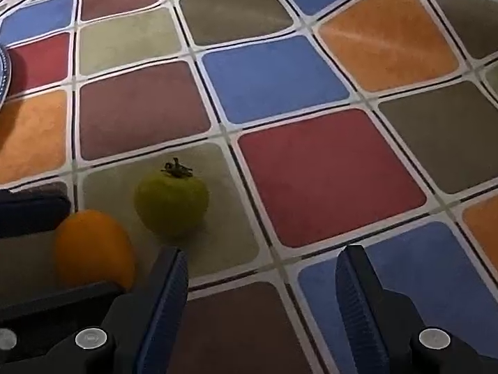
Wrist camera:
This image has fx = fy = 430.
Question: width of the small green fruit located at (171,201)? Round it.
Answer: 3 cm

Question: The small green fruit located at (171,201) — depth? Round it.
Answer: 16 cm

